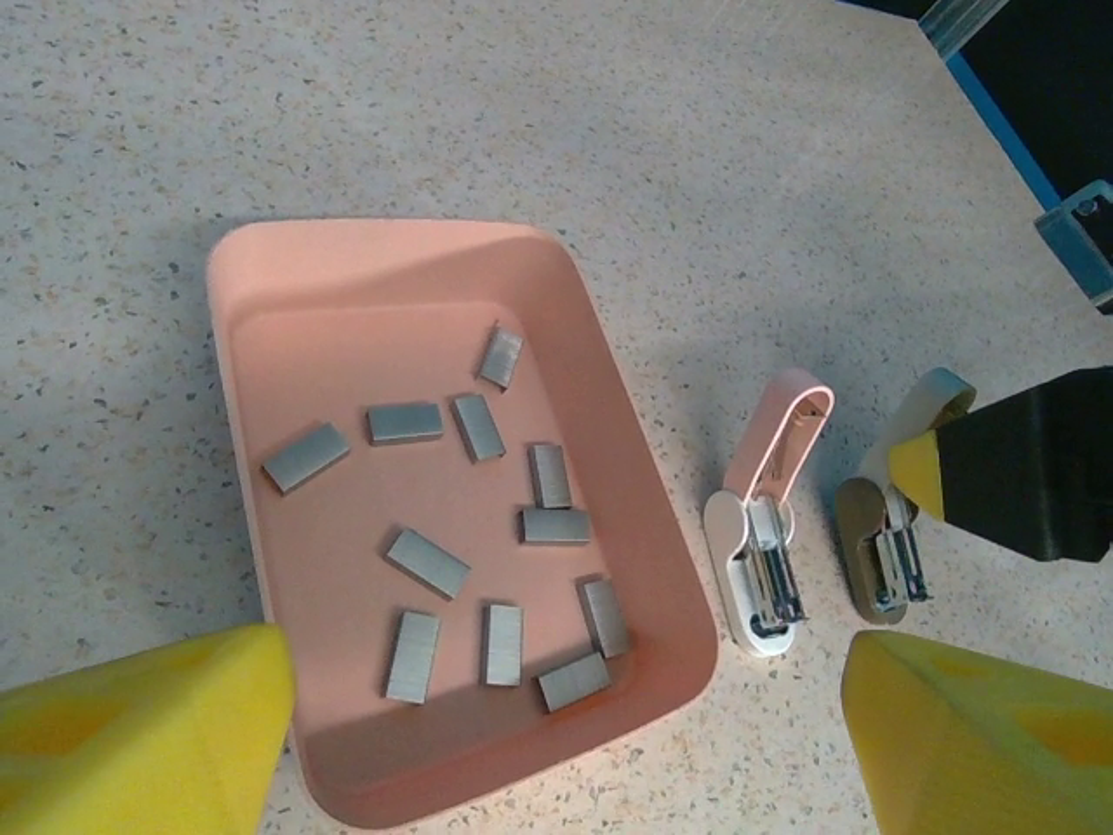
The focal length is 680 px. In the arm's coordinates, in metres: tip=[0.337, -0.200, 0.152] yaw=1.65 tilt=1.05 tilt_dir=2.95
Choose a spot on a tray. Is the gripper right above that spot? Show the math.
Tray: at (341, 317)
Where the gripper would land: (373, 735)
Error right in the picture: about -0.033 m
Error up in the picture: about 0.143 m
Picture right, in the arm's axes = (cos(yaw), sin(yaw)) = (cos(1.65), sin(1.65)) = (-0.079, 0.997)
Picture up, in the arm's axes = (-sin(yaw), cos(yaw)) = (-0.997, -0.079)
Move = error right * picture right + error up * picture up = -0.033 * (-0.079, 0.997) + 0.143 * (-0.997, -0.079) = (-0.140, -0.044) m
Goal = tip + move = (0.337, -0.200) + (-0.140, -0.044) = (0.197, -0.244) m
Length of the move = sqrt((-0.140)^2 + (-0.044)^2) = 0.147 m
Lined up (within 0.02 m)? 0.147 >= 0.02, so no
